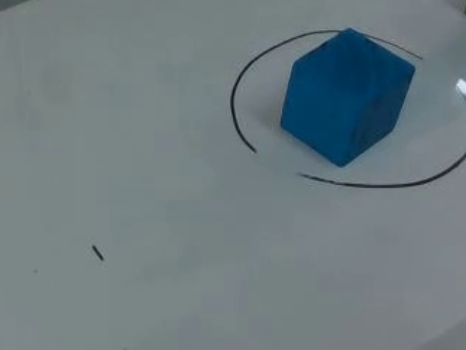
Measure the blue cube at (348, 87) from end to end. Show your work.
Physical size ≈ 6.8 cm
Edges: (313, 147), (375, 43)
Apparent size = √((375 − 313)² + (147 − 43)²) = 121 px
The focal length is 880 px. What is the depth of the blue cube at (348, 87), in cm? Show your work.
Distance from the camera = focal length × physical size ÷ apparent size = 880 × 6.8 ÷ 121 = 49.5 cm
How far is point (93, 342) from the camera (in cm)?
44.7
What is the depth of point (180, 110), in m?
0.555
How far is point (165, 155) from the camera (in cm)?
53.0
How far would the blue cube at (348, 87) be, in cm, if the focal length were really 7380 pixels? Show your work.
Distance from the camera = focal length × physical size ÷ apparent size = 7380 × 6.8 ÷ 121 = 414.7 cm
